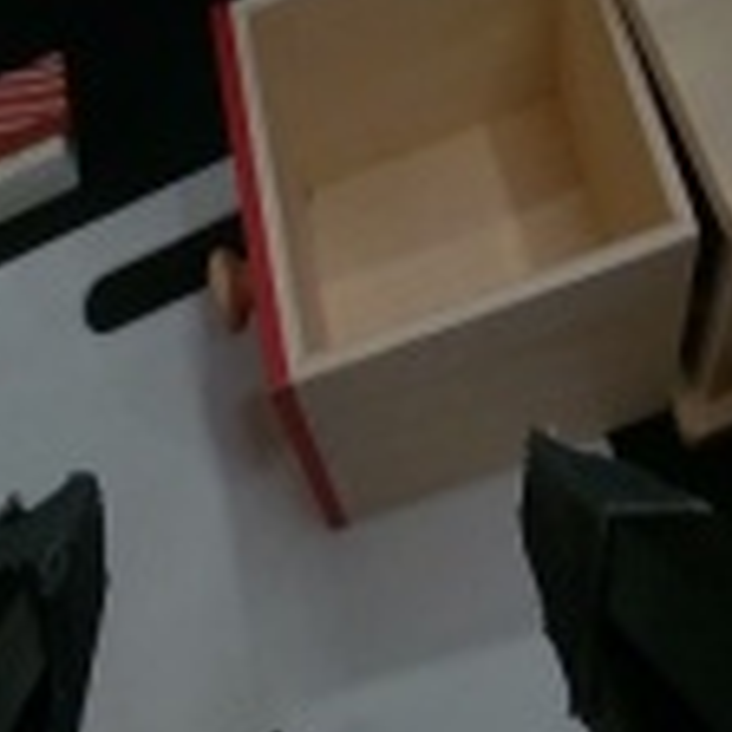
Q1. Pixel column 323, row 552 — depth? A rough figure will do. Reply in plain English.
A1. In camera coordinates, pixel column 323, row 552 has a depth of 35 cm.

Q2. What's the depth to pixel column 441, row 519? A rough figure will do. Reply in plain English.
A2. From the viewpoint of this photo, pixel column 441, row 519 is 35 cm away.

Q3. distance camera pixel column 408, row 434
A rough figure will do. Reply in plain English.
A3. The depth of pixel column 408, row 434 is 32 cm.

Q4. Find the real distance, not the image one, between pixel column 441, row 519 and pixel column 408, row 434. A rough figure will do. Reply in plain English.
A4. The distance from pixel column 441, row 519 to pixel column 408, row 434 is 4 cm.

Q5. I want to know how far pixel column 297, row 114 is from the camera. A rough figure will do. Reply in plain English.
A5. From where the picture was taken, pixel column 297, row 114 is about 37 cm away.

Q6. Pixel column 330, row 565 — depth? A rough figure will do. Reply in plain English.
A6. From where the picture was taken, pixel column 330, row 565 is about 35 cm away.

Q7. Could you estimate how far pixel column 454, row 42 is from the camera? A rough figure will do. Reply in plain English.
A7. The estimated depth of pixel column 454, row 42 from the camera is 37 cm.

